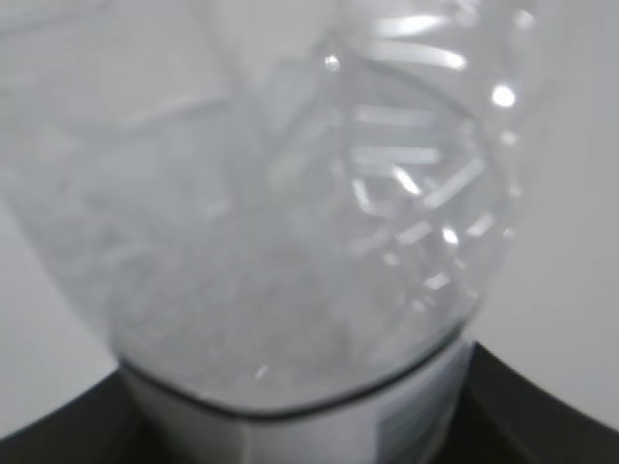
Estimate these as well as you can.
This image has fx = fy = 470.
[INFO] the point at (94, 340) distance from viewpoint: 10 in.
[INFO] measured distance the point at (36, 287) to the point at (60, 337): 1 in.
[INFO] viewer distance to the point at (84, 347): 10 in.
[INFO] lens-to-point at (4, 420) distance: 8 in.
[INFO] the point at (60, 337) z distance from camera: 9 in.
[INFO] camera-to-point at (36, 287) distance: 9 in.
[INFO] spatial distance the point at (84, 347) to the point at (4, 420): 2 in.
